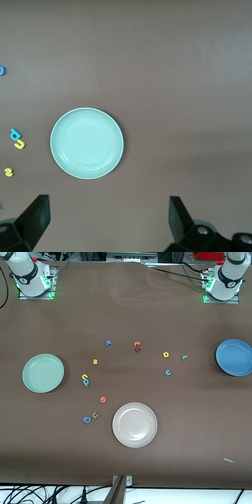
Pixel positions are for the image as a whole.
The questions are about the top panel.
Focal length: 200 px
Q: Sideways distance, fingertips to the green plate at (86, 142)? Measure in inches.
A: 4 inches left.
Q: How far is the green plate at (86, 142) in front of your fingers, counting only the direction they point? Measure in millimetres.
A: 405 millimetres.
